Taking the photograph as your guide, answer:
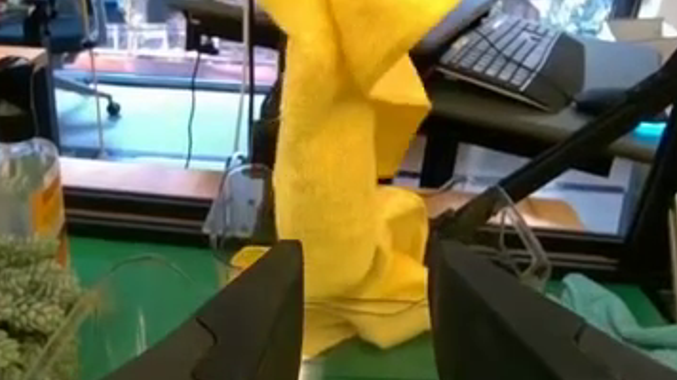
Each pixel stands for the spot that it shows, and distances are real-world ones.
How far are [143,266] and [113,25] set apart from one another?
295.8 centimetres

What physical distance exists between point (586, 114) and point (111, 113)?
2.487 metres

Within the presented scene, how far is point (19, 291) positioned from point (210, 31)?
2.441 feet

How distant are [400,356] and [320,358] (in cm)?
6.6

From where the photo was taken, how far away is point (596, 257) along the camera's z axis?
662 millimetres

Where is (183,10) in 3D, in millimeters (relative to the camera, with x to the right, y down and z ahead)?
(-269, -311, 1034)

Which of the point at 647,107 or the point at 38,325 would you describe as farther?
the point at 647,107

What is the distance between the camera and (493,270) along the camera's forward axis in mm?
93

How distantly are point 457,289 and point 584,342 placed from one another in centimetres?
2.2

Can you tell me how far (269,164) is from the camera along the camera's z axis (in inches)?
22.59

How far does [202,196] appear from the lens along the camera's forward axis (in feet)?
2.273

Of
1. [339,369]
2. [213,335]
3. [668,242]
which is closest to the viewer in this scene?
[213,335]

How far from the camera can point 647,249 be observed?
63.1 cm

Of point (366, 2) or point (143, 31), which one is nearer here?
point (366, 2)

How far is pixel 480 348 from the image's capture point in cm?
8.2

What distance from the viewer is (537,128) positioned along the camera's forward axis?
848 millimetres

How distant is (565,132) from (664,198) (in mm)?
256

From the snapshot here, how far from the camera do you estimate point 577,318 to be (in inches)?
3.05

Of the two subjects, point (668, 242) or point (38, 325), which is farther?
point (668, 242)

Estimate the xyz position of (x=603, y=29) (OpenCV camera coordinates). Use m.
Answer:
(1.394, -0.852, 3.315)

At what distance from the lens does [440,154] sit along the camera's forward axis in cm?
94.9

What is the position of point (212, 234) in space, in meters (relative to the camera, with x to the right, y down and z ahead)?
(-0.129, 0.045, 0.619)

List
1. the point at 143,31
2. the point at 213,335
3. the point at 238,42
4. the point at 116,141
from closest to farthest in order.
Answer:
the point at 213,335 → the point at 238,42 → the point at 116,141 → the point at 143,31
